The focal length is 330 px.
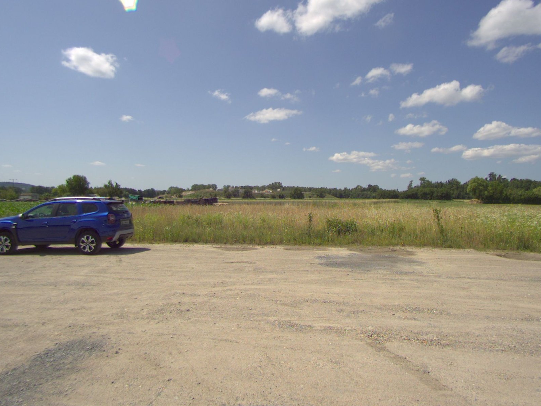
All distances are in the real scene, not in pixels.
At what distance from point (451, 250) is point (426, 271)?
3574mm

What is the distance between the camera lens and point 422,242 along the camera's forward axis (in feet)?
40.0

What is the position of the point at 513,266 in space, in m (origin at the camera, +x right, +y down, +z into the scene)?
(5.90, 1.48, 8.26)

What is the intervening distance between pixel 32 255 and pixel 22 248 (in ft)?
6.89

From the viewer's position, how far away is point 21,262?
7791 mm

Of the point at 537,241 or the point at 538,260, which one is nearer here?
the point at 538,260

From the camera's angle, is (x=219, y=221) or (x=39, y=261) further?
(x=219, y=221)

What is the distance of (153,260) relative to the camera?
8.23 metres

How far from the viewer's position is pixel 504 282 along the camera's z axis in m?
6.70

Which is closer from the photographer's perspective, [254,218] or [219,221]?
[219,221]

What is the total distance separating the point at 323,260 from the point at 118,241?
710 cm

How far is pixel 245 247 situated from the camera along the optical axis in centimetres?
1088

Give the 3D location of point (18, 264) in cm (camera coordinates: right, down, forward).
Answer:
(-587, 136, 755)

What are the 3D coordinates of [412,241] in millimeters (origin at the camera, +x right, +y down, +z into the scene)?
(5162, 1339, 12296)

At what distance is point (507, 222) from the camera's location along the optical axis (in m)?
13.6

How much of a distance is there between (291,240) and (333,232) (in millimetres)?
1771

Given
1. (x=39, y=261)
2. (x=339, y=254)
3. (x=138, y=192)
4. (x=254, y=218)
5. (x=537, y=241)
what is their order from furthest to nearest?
(x=138, y=192) > (x=254, y=218) > (x=537, y=241) > (x=339, y=254) > (x=39, y=261)

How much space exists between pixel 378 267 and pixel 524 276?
2933 mm

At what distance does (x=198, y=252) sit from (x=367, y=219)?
903cm

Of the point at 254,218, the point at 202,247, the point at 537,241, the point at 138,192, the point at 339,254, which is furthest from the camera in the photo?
the point at 138,192

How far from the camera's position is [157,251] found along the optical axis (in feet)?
31.6

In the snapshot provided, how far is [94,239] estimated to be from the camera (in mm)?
9829

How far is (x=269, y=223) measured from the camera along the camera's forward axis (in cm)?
1332
